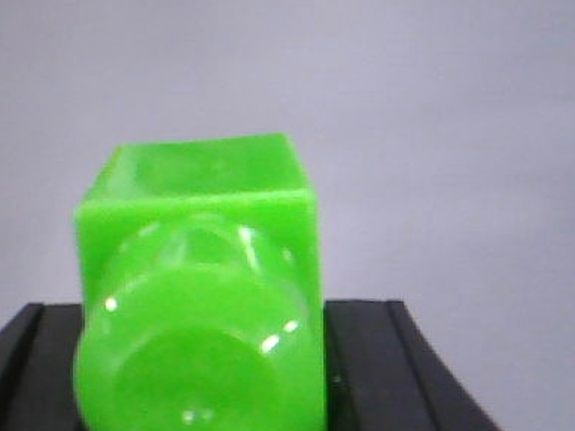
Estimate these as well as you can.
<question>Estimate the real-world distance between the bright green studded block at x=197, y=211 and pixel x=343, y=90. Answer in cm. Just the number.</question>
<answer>145.3</answer>
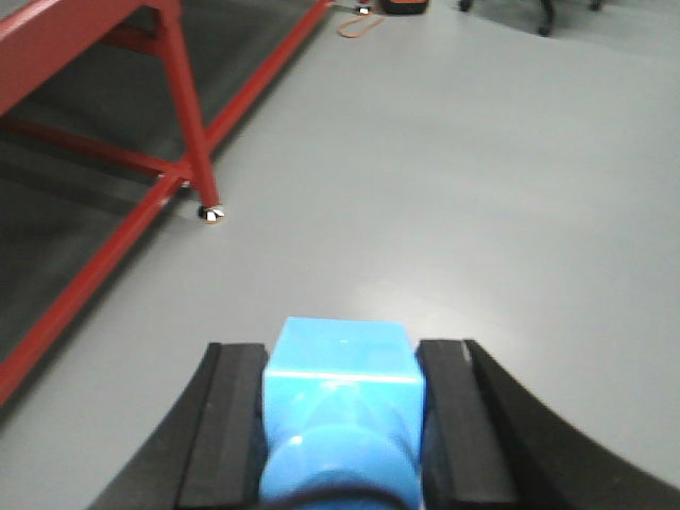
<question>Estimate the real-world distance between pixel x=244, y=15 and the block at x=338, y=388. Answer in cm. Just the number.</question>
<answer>251.2</answer>
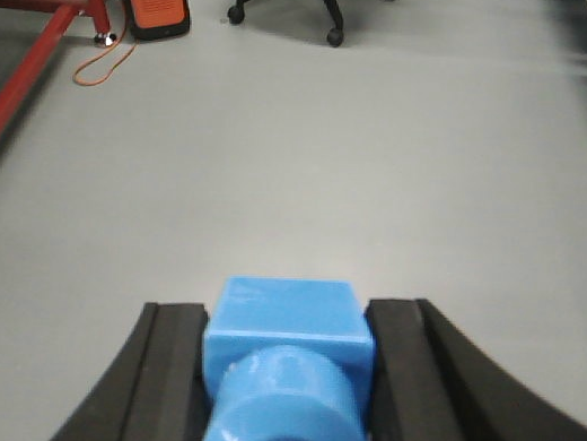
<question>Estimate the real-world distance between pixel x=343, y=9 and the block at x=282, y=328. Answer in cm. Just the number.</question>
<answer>212.0</answer>
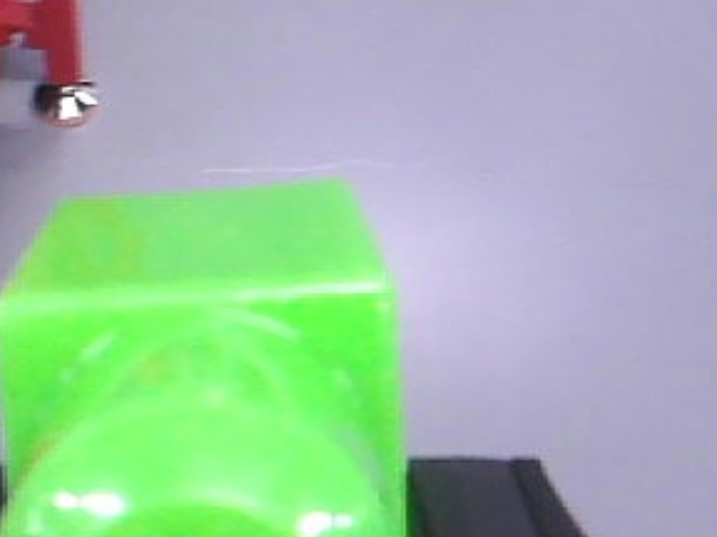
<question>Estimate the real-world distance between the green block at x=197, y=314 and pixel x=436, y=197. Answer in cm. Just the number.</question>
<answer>136.6</answer>
